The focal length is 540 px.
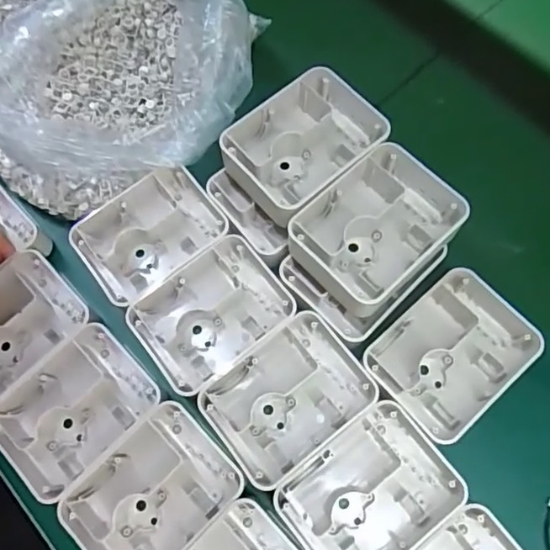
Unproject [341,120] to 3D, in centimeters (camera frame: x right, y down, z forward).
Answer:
(6.3, -14.6, 51.2)

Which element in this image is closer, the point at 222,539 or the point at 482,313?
the point at 222,539

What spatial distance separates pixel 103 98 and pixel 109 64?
4.6 centimetres

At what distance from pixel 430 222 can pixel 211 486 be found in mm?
295

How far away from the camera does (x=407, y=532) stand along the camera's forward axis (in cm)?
43.4

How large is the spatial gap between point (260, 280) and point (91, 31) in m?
0.324

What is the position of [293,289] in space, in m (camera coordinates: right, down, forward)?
(0.016, 0.013, 0.473)

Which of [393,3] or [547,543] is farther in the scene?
[393,3]

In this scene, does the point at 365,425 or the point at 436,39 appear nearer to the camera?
the point at 365,425

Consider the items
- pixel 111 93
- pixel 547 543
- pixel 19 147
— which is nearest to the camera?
pixel 547 543

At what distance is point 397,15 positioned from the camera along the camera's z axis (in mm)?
619

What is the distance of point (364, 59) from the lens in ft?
2.061

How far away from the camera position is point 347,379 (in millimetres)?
489

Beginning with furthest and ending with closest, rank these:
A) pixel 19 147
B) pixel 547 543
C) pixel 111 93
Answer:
pixel 111 93
pixel 19 147
pixel 547 543

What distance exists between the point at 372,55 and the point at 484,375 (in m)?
0.378

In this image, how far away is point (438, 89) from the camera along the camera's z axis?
578 millimetres

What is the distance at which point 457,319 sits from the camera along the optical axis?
1.599 feet

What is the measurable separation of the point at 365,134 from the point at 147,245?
9.14 inches

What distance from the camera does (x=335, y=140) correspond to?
510 millimetres

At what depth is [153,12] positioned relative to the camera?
22.81 inches

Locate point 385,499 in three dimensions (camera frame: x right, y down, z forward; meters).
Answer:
(0.091, 0.185, 0.444)

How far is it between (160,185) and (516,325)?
0.352 m

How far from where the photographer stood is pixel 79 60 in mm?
571
